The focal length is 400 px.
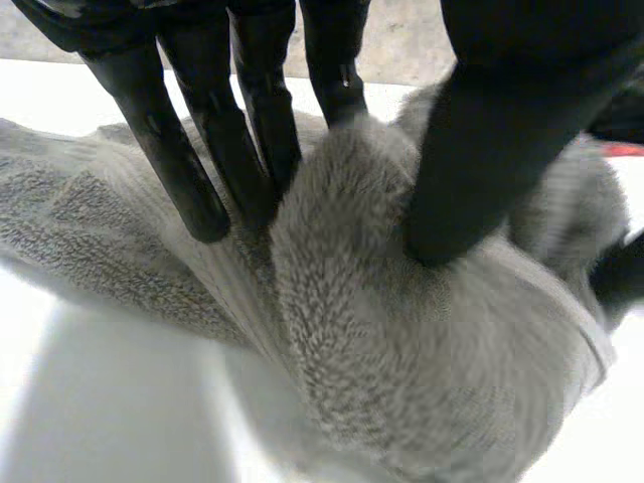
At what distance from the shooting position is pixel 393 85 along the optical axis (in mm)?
830

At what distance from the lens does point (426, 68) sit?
0.842 metres

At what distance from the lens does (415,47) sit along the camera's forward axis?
2.643 ft

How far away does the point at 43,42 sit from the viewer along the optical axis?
1.850ft

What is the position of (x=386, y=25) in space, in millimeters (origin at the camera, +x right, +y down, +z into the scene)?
(123, -423, 756)

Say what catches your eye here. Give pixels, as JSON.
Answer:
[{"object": "grey towel", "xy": [403, 333]}]

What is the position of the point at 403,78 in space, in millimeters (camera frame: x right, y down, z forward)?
(169, -351, 832)

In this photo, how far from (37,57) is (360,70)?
539 mm

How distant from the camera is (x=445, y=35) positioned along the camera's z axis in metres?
0.818

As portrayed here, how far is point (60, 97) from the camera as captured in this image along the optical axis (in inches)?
16.53

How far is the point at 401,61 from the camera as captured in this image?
2.658ft

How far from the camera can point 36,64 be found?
0.531 m
